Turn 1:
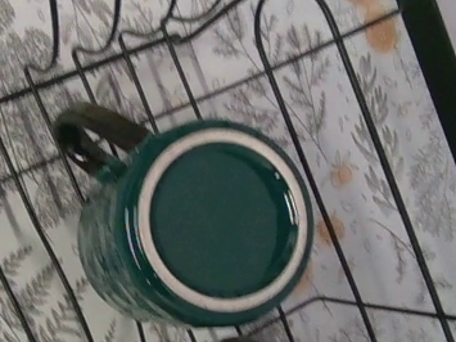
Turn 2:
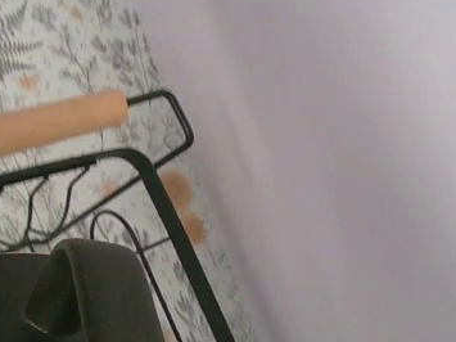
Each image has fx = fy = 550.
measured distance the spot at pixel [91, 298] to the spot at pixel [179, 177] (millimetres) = 436
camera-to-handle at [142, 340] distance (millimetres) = 90
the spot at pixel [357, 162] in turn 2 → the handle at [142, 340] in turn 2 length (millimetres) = 342
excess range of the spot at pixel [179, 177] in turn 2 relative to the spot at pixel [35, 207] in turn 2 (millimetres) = 99
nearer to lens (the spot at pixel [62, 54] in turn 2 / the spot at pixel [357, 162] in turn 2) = spot at pixel [357, 162] in turn 2
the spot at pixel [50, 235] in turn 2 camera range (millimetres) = 426
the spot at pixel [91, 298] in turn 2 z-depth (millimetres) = 91
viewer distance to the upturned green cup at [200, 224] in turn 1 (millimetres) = 210
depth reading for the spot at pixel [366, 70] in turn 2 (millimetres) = 396
